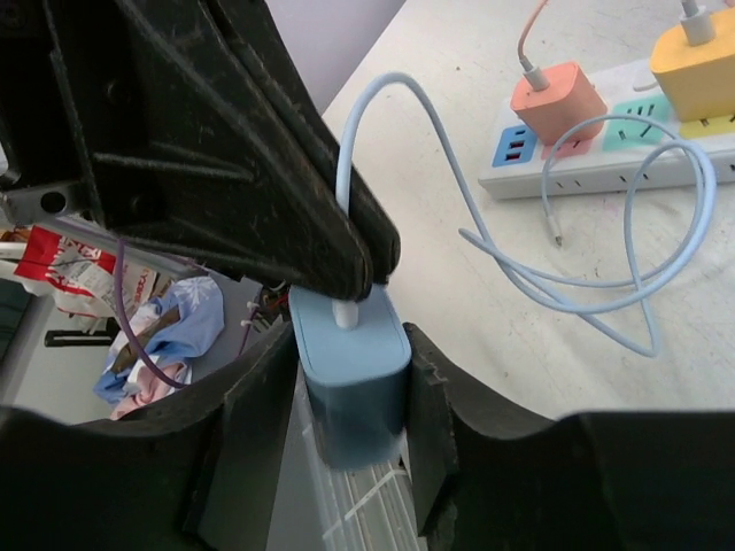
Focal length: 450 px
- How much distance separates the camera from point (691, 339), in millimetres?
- Around 228 millimetres.
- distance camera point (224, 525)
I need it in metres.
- Around 0.076 metres.
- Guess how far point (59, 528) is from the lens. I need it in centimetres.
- Around 4.1 centimetres.
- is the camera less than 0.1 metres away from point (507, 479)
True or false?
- True.
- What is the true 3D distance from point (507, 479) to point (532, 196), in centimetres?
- Around 31.9 centimetres.
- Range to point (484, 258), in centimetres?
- Around 35.5 centimetres.
